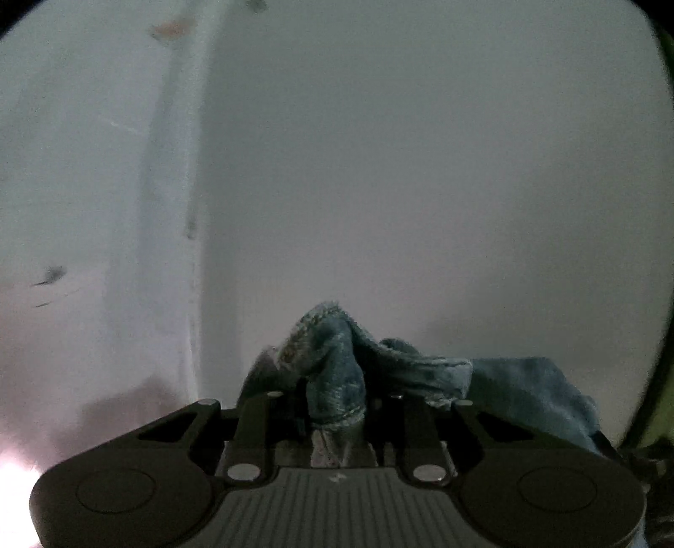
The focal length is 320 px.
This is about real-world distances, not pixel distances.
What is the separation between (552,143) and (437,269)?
8.43 inches

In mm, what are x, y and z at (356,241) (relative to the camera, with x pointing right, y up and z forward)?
(25, 75, 364)

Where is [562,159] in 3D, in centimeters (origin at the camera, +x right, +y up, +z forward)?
(26.4, 17.0, 26.7)

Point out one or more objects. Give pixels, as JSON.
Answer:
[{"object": "blue denim garment", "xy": [332, 363]}]

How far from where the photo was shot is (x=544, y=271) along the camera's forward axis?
0.307 metres

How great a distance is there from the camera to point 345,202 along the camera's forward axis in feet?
1.164

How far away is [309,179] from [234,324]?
0.230 m

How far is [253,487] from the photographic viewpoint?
0.184ft

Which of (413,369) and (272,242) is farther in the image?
(272,242)

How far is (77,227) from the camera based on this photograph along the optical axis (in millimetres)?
249

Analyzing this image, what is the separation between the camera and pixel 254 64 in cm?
32.6

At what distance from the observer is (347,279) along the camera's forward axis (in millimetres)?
379

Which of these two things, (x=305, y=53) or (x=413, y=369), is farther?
(x=305, y=53)

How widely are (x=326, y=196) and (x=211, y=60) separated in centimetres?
29.2

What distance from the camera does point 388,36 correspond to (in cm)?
27.5

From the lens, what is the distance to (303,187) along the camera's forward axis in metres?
0.366

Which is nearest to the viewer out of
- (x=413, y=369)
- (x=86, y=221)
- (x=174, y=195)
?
(x=413, y=369)

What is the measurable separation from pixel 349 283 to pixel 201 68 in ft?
1.296
